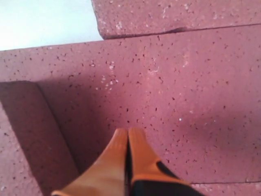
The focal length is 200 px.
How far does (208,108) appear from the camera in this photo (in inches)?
6.16

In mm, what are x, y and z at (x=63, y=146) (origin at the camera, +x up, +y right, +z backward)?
(-47, -54, -165)

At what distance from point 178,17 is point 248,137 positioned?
0.348 ft

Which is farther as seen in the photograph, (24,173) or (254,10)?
(254,10)

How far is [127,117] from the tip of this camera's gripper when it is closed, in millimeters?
45

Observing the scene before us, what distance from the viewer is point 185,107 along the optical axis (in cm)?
15.9

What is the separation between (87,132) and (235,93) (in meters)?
0.12

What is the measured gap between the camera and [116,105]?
16.5 cm

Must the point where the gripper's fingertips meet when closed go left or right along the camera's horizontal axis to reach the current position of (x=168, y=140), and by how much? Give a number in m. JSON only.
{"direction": "right", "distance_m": 0.032}

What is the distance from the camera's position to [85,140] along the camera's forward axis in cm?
17.0

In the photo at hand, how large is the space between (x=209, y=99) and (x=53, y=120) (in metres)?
0.13

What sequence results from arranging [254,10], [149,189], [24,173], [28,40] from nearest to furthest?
[149,189], [24,173], [254,10], [28,40]

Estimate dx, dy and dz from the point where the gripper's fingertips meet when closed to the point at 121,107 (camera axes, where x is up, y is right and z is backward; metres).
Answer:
(0.017, -0.006, -0.044)

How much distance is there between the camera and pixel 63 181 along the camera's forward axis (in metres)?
0.14

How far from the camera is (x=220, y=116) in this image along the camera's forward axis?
0.512 ft

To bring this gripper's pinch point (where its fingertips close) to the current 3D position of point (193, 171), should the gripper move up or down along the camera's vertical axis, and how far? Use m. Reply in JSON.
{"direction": "down", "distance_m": 0.034}

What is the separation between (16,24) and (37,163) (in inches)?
6.31

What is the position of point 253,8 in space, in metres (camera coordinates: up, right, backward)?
(0.058, 0.089, -0.146)

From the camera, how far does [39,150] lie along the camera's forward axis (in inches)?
5.28

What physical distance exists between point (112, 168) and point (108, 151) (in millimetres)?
13

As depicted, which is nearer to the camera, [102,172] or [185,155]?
[102,172]

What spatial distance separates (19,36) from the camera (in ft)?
0.71

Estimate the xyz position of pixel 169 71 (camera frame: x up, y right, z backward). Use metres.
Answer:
(0.014, 0.031, -0.157)

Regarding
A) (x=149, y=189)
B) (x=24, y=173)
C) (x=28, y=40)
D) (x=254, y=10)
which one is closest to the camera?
(x=149, y=189)

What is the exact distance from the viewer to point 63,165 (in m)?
0.15

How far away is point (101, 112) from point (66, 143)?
0.04 meters
